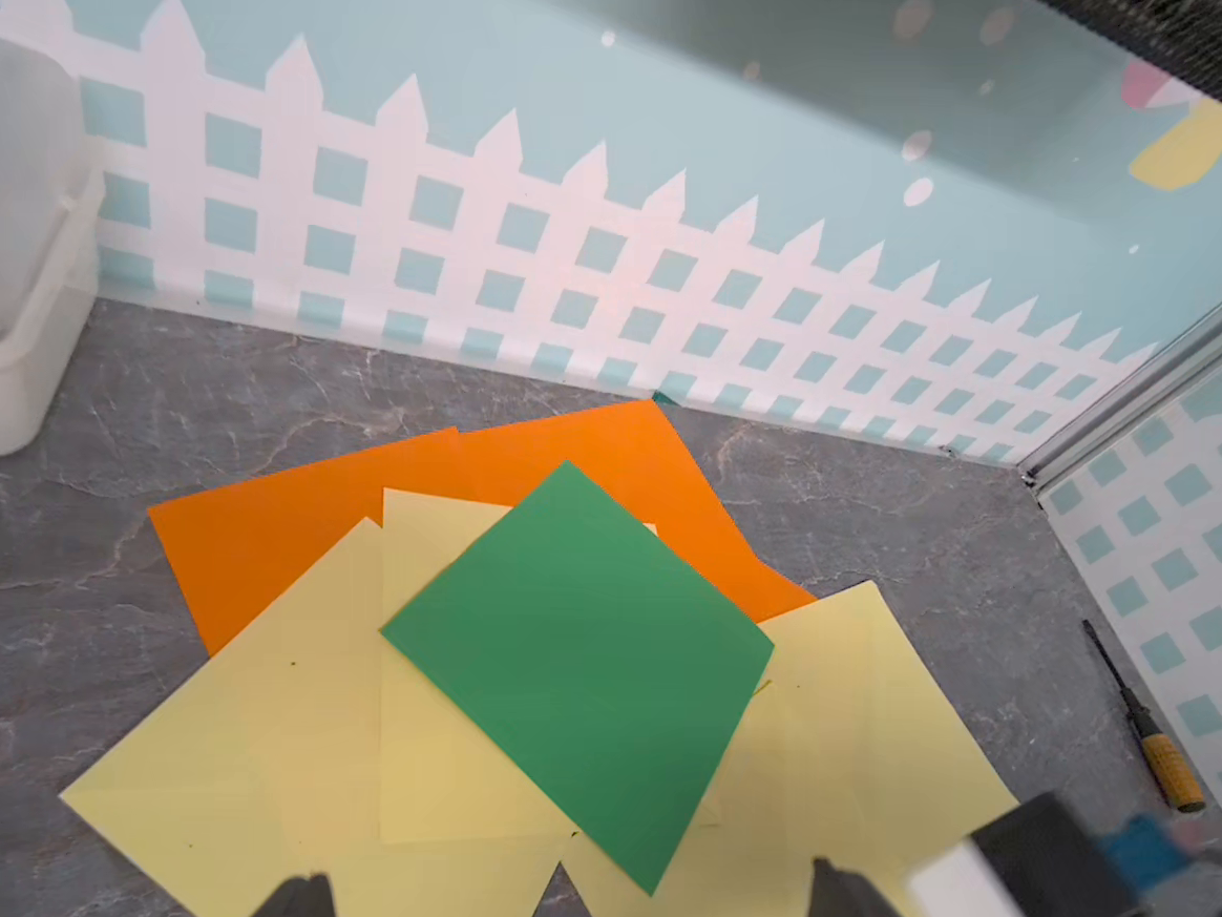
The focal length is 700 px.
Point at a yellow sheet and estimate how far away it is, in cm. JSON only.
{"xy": [231, 795], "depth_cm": 31.6}
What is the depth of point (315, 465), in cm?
42.8
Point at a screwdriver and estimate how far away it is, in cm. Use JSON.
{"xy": [1170, 765], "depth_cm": 55.8}
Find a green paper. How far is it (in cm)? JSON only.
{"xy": [574, 638], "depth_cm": 42.9}
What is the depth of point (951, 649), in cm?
56.0
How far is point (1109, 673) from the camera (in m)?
0.624
